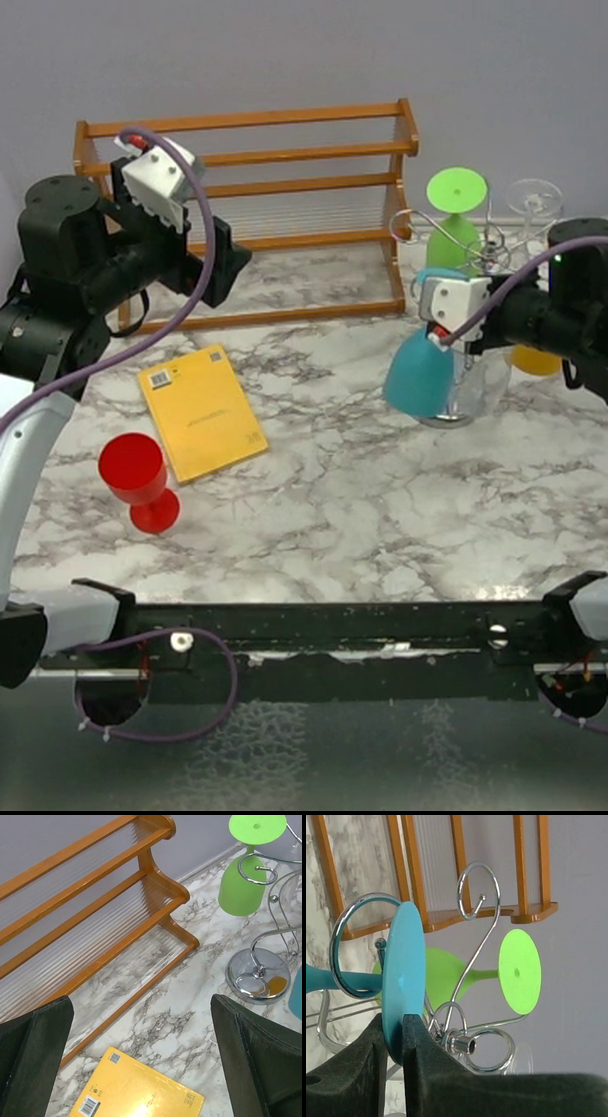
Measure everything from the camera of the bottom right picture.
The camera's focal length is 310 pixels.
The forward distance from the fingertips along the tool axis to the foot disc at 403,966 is 19 millimeters.
